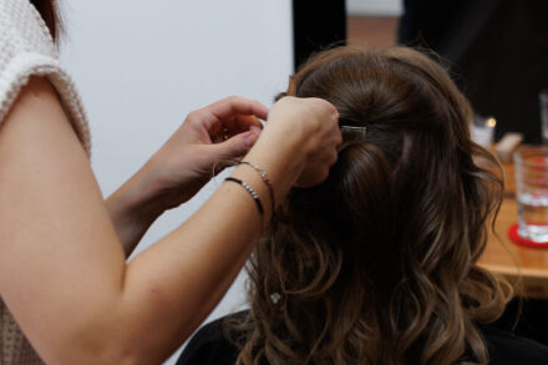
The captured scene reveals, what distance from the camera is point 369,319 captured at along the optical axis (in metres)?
1.30

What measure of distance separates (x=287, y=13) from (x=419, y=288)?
88cm

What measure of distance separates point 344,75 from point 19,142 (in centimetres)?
48

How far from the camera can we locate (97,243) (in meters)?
0.88

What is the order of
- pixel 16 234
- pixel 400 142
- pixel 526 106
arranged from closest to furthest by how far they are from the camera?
pixel 16 234 → pixel 400 142 → pixel 526 106

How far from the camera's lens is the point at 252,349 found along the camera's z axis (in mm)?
1367

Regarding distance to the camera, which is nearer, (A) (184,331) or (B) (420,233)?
(A) (184,331)

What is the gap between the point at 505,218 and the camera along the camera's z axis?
201 cm

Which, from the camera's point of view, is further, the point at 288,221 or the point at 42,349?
the point at 288,221

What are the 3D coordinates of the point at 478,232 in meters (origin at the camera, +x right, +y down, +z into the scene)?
(0.25, 0.06, 1.36)

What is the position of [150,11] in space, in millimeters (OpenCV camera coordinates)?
(-236, -326, 2136)

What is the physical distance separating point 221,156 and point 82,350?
37 cm

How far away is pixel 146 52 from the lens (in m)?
2.17

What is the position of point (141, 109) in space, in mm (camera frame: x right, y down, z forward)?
(-259, -145, 2207)

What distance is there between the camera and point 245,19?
6.83 feet

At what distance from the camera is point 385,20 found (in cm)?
214

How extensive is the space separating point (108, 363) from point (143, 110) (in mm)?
1345

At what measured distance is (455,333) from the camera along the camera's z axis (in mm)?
1280

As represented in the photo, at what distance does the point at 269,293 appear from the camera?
1352 millimetres

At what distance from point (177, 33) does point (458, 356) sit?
1053mm

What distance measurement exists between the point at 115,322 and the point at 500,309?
620 mm

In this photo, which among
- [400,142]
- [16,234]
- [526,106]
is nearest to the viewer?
[16,234]
